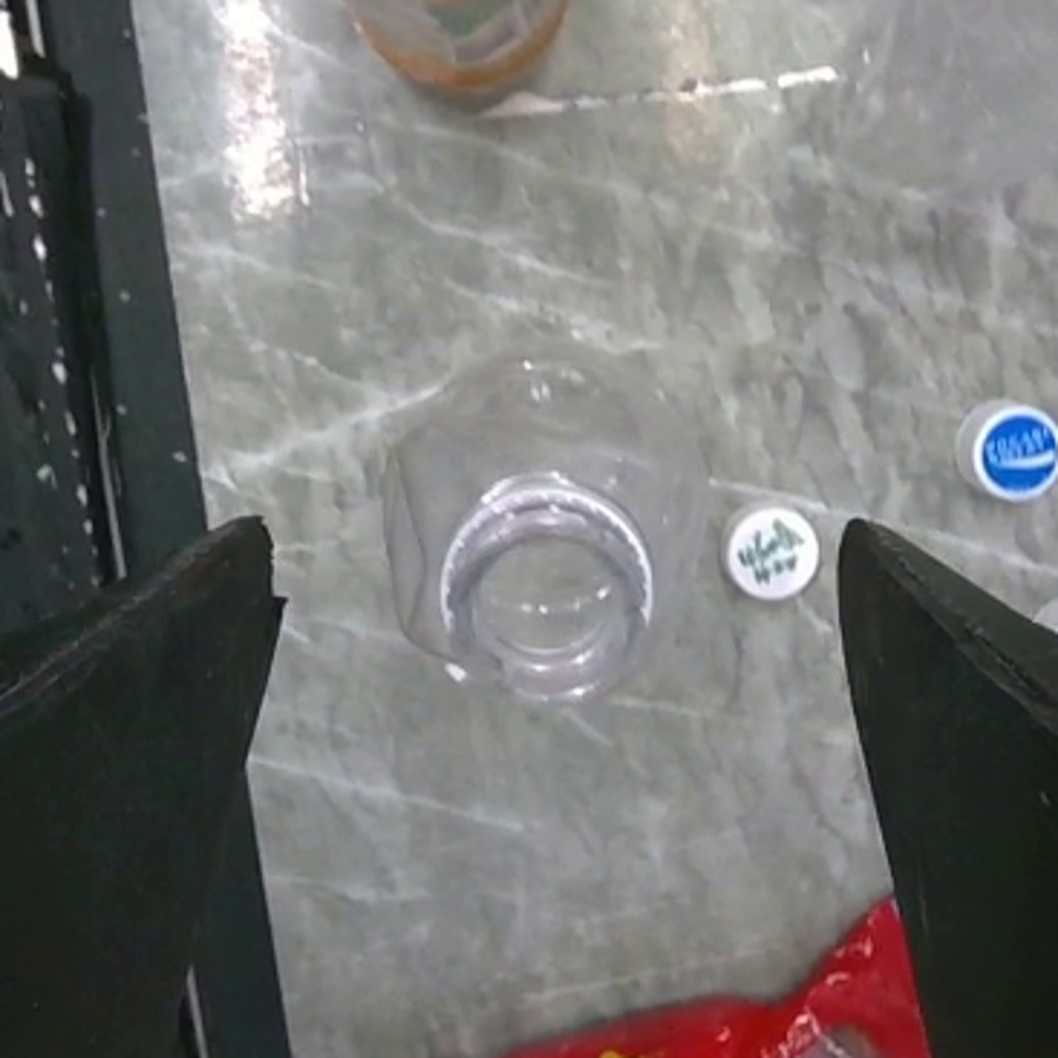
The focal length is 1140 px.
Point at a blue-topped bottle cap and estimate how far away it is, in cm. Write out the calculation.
Pixel: (1010, 445)
Edge pixels: (1011, 402), (1011, 500)
Span in the image = 500 - 402 = 98 px
Actual span ~ 3.1 cm
Distance = focal length * actual span / span in the image = 1140 * 3.1 / 98 = 36.1 cm
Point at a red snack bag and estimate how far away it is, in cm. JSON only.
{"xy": [831, 1047], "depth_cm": 35.6}
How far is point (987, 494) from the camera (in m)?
0.37
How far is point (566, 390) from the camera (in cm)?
35.9
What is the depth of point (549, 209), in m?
0.35
